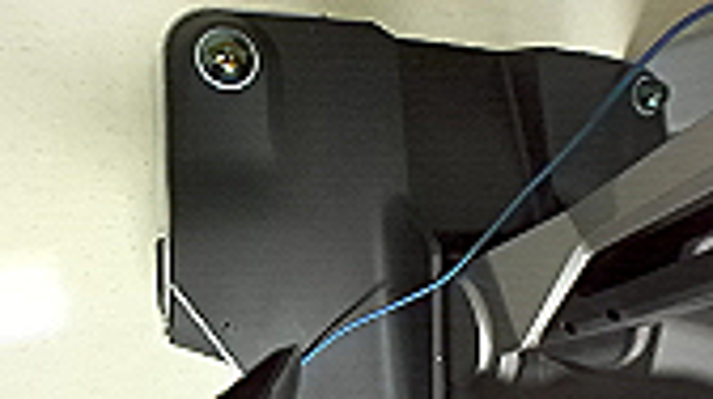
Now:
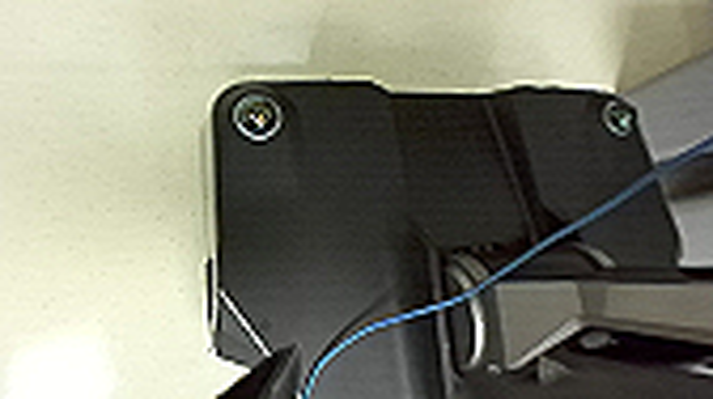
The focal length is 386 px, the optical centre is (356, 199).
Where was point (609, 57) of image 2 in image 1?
[624, 15]
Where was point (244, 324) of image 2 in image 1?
[199, 323]
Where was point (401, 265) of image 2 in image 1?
[394, 257]
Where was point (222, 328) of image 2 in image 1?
[175, 323]
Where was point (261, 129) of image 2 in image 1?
[230, 76]
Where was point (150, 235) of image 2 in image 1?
[93, 185]
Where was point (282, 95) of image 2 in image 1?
[260, 31]
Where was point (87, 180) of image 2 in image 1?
[7, 112]
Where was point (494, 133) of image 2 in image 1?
[508, 99]
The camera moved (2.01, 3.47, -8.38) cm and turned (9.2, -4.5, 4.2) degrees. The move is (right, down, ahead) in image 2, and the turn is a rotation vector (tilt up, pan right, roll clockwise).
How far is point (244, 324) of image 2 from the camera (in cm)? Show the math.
In image 1: (199, 323)
Lens distortion: small
Corrected for the turn = (199, 323) rotated by (-9.2, 4.5, -4.2) degrees = (236, 402)
Shift in y = 402 - 324 = 78 px
Pixels from centre = 402 - 199 = 203 px
Depth = (focal length * move down - pixels from centre * move ahead) / shift = (386 * 3.47 - 203 * (-8.38)) / 78 = (1339.42 - (-1701.14)) / 78 = 3040.56 / 78 = 39.0 cm
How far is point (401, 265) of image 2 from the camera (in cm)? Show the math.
In image 1: (394, 257)
Lens distortion: small
Corrected for the turn = (394, 257) rotated by (-9.2, 4.5, -4.2) degrees = (434, 319)
Shift in y = 319 - 265 = 54 px
Pixels from centre = 319 - 199 = 120 px
Depth = (focal length * move down - pixels from centre * move ahead) / shift = (386 * 3.47 - 120 * (-8.38)) / 54 = (1339.42 - (-1005.6)) / 54 = 2345.02 / 54 = 43.4 cm
